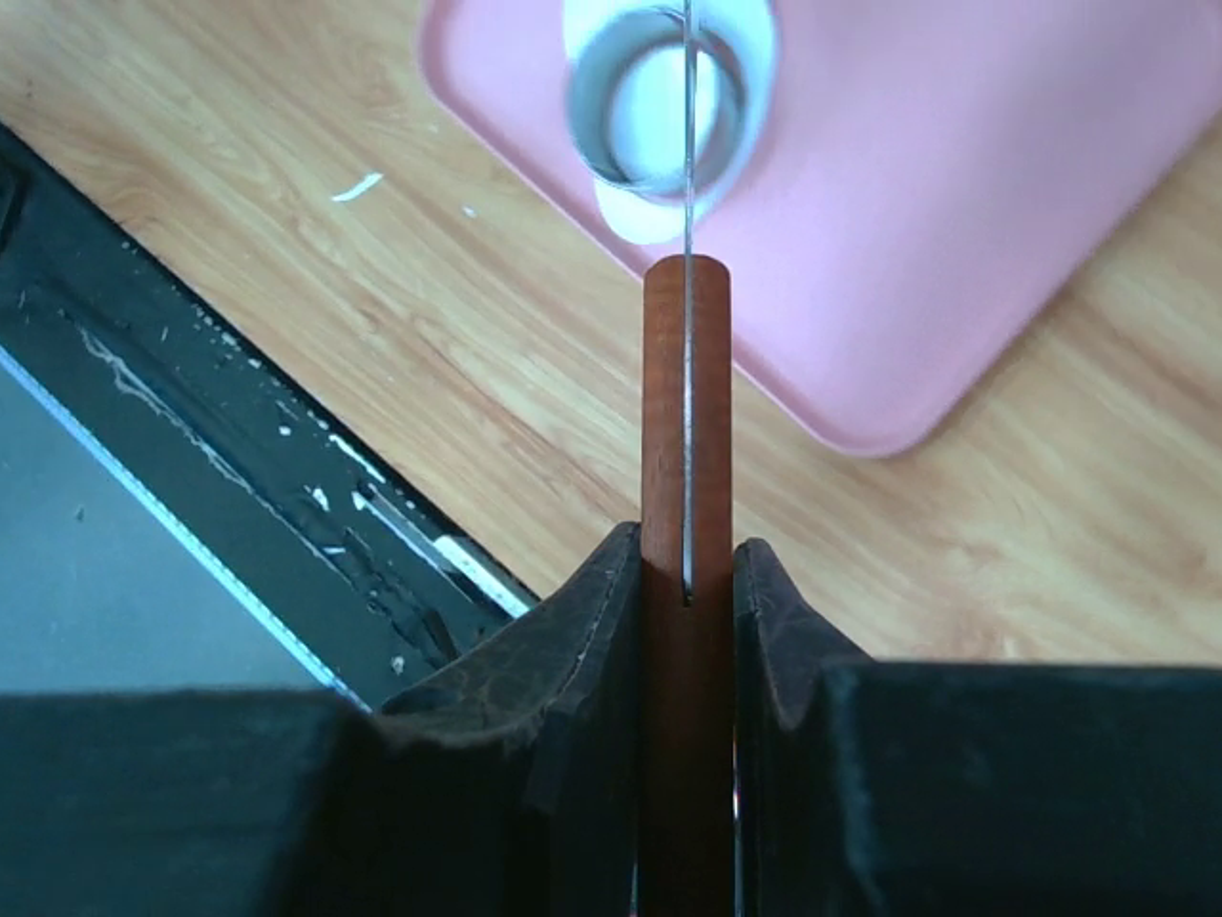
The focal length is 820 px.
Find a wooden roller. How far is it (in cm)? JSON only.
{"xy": [684, 755], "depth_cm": 11.0}
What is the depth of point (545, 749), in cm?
7.1
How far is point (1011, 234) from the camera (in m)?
0.32
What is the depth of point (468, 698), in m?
0.08
